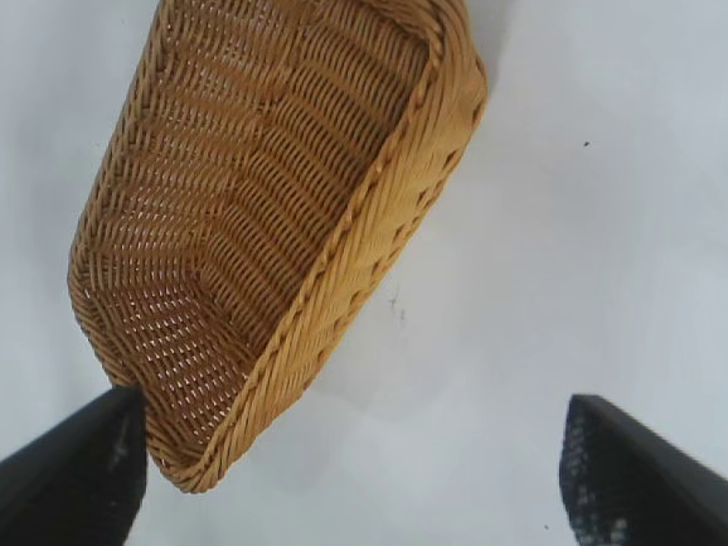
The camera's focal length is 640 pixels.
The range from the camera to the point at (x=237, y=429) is 299 millimetres.
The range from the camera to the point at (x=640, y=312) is 266 millimetres.
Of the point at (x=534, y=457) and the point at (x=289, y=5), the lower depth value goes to the point at (x=534, y=457).
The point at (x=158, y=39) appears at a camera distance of 332 millimetres.
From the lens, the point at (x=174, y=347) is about 386 millimetres away.
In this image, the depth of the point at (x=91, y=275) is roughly 378 millimetres.
